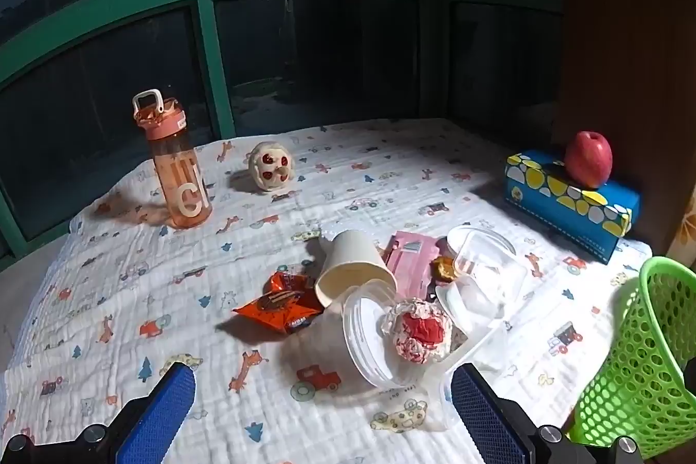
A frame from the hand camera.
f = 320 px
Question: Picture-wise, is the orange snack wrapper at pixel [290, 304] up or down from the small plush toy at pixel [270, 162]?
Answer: down

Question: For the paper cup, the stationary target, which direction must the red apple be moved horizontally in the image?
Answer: left

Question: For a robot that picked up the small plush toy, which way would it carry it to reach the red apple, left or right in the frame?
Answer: right

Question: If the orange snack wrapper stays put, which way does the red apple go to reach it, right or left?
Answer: left

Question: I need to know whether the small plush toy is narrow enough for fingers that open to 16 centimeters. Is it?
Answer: Yes.

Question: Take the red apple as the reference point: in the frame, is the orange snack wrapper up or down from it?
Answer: down

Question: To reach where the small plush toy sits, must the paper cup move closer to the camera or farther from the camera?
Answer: farther

